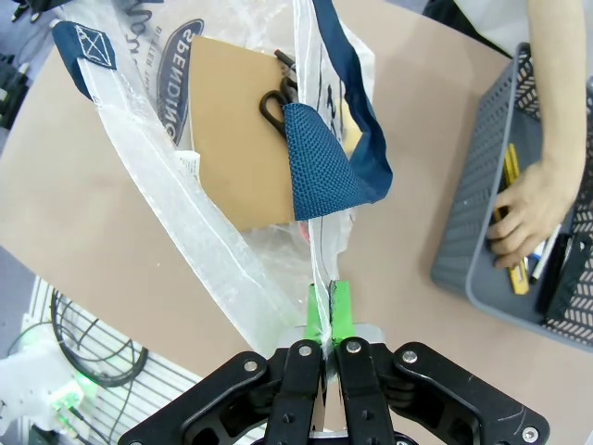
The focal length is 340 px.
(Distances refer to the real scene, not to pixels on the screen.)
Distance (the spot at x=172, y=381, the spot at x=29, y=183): 439 mm
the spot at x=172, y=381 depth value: 551 mm
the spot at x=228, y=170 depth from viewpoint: 325 mm
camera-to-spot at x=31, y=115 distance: 444 mm
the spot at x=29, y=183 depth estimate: 435 mm
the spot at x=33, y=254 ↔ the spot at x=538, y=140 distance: 799 mm
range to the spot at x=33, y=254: 428 mm
